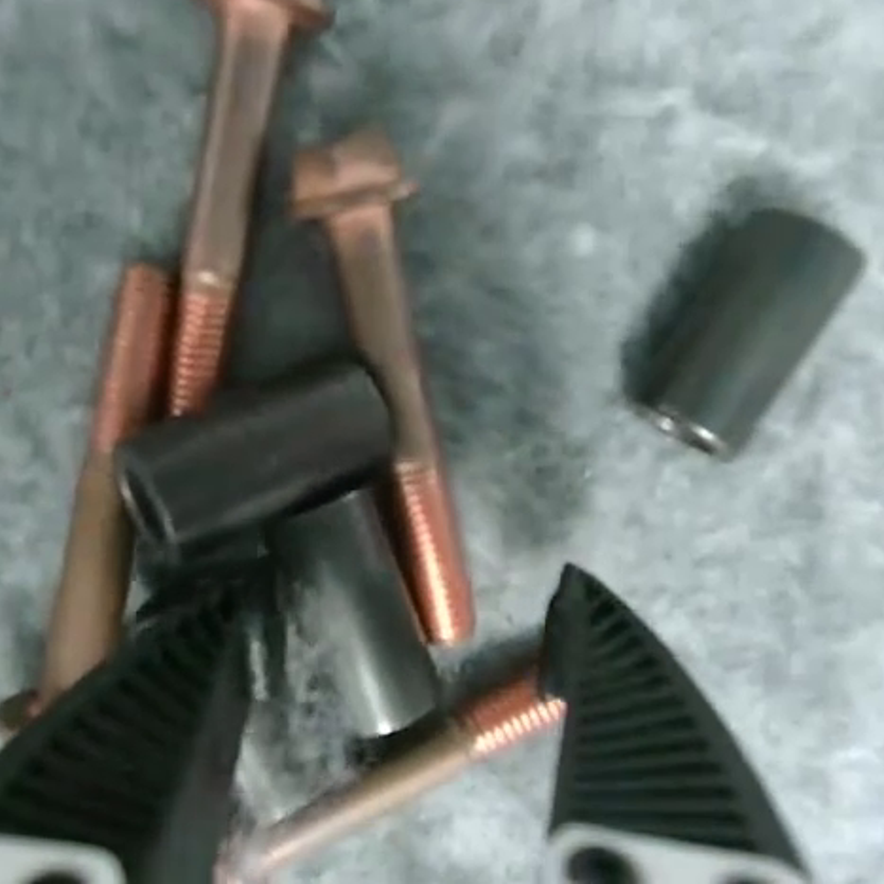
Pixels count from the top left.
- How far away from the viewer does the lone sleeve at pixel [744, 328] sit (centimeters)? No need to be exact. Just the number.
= 12
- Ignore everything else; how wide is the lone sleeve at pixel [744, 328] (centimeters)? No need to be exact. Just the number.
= 2
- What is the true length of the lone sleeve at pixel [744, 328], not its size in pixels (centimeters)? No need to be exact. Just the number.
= 3
